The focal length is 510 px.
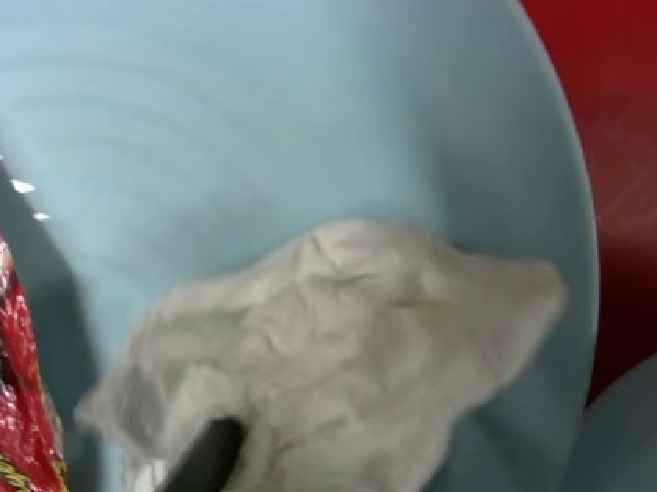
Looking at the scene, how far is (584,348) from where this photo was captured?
0.10m

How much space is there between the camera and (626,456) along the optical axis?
0.09 m

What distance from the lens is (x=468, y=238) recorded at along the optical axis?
0.334 feet

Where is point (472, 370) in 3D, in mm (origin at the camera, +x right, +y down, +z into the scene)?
(26, 23, 95)

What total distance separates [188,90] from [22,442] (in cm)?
7.9

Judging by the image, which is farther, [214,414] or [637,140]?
[637,140]

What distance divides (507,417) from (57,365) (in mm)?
93

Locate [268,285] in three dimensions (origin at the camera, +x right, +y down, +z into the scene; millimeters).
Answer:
(-12, 8, 100)

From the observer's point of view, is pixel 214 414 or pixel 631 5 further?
pixel 631 5

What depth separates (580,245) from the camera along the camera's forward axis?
9.6 cm

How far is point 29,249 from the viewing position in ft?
0.32

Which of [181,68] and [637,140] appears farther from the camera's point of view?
[637,140]

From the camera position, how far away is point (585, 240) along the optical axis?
3.77 inches

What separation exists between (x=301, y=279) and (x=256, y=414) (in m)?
0.03

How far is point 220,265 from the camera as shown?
4.12 inches

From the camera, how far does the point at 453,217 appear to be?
10.2cm

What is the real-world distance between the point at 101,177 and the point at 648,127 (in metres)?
0.12

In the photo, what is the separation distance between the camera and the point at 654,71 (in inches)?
4.59

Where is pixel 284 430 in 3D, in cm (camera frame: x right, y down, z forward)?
(-0.8, 3.2, 8.7)

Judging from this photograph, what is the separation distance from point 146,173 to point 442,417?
74mm
